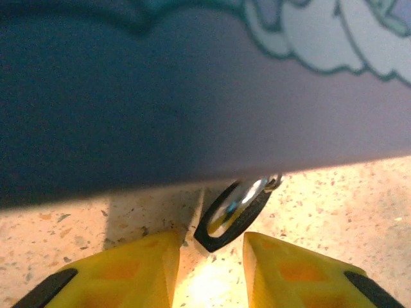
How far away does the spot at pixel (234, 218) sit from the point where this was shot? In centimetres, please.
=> about 8.6 centimeters
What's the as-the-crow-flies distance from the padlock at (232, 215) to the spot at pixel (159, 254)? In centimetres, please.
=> about 2.7 centimeters
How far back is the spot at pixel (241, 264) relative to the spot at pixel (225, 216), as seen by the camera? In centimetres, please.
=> about 2.6 centimeters
